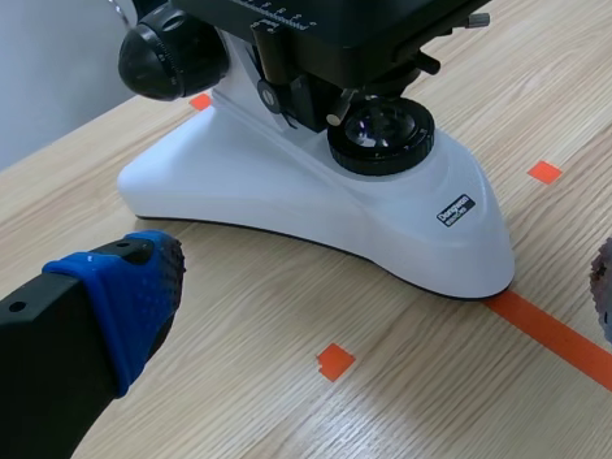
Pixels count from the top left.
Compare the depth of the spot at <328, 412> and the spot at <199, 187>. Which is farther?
The spot at <199, 187>, by depth.

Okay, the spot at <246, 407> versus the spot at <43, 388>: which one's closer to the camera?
The spot at <43, 388> is in front.

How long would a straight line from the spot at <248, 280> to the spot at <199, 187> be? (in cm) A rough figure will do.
I'd say 7 centimetres.

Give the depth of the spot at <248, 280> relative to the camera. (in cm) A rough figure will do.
About 36 centimetres from the camera.

